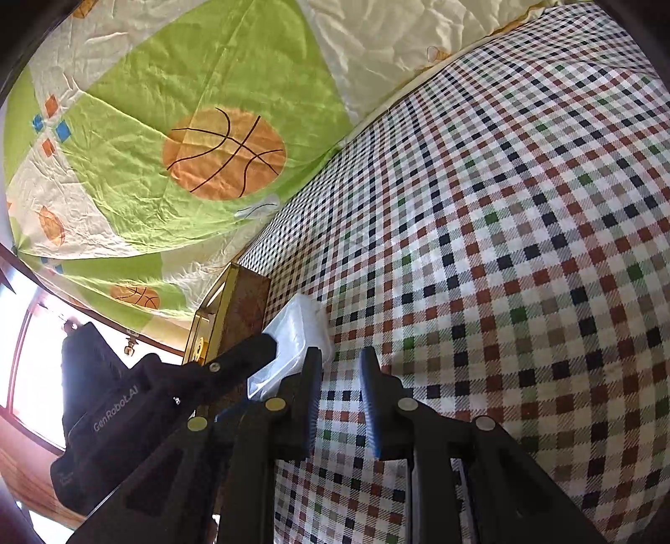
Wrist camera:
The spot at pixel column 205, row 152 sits 0.260 m from the camera.
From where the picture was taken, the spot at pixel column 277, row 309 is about 0.255 m away.
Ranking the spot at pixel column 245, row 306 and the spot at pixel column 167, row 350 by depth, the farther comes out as the spot at pixel column 167, row 350.
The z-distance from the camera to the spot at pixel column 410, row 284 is 0.134 m.
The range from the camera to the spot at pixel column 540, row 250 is 0.081 m.
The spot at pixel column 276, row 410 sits 0.073 m from the camera.
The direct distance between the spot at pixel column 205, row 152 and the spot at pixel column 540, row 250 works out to 0.344 m.
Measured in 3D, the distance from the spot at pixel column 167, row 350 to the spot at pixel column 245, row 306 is 0.775 m.
